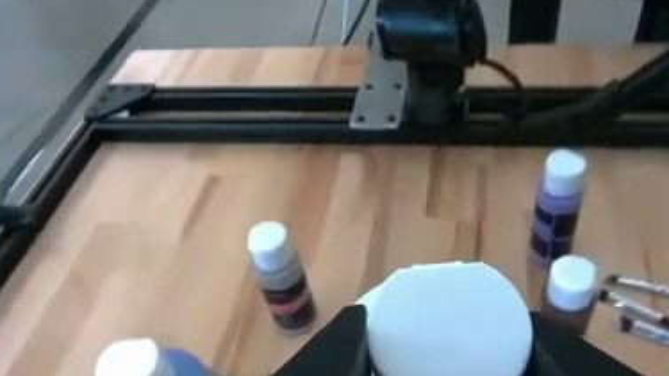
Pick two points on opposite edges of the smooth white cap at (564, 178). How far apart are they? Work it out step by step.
Physical span ≈ 3.1 cm
Endpoints: (564, 150), (564, 195)
Span in pixels = 195 - 150 = 45 px
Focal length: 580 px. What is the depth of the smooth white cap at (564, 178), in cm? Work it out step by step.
Depth = focal length × physical span / span in pixels = 580 × 3.1 / 45 = 40.0 cm
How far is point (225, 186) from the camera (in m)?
0.563
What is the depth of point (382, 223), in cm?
51.3
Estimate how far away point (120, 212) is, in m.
0.551
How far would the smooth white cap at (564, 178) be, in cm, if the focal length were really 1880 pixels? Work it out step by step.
Depth = focal length × physical span / span in pixels = 1880 × 3.1 / 45 = 129.5 cm
